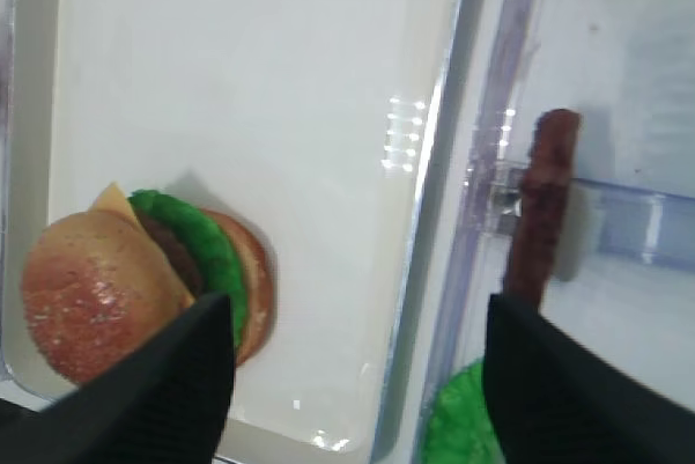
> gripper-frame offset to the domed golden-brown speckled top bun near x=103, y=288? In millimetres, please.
It's 118 mm to the left, 61 mm down and 130 mm forward in the gripper's frame.
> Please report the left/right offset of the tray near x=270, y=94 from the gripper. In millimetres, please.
I'd say 48 mm to the left.
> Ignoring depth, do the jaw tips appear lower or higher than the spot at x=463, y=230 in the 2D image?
The jaw tips are lower in the 2D image.
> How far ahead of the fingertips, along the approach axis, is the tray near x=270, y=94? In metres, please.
0.210 m from the fingertips.
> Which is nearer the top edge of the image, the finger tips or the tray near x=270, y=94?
The tray near x=270, y=94 is closer to the top edge than the finger tips.
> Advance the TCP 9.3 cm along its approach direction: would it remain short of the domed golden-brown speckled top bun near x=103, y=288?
Yes.
